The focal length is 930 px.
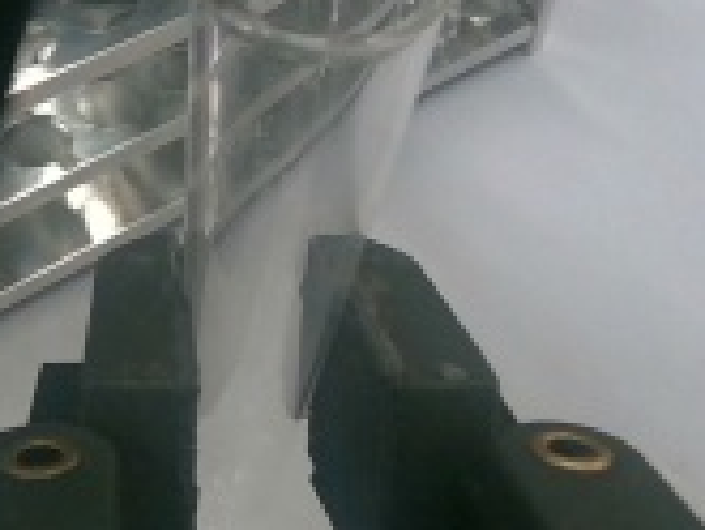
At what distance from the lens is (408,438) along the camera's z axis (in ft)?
0.26

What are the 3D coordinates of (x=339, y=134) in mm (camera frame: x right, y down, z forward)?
(-1, -9, 66)

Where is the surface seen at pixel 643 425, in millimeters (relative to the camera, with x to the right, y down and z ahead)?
(70, 40, 243)

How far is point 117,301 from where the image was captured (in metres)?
0.09

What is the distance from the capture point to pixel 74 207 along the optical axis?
24.5 cm

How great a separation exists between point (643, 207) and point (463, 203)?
0.05m

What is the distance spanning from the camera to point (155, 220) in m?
0.26

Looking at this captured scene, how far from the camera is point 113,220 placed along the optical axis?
25.2cm

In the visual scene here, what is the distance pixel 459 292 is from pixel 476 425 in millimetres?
185

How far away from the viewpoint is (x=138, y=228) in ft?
0.84

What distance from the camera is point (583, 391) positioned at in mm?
248

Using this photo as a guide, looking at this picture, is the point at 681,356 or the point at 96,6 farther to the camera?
the point at 681,356

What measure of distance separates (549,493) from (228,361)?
30 mm

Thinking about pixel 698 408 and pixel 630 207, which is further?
pixel 630 207

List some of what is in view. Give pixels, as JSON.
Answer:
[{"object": "clear test tube", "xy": [305, 151]}]

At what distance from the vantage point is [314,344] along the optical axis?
0.09 m

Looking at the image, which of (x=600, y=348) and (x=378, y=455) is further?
(x=600, y=348)

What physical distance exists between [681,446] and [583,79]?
137 millimetres
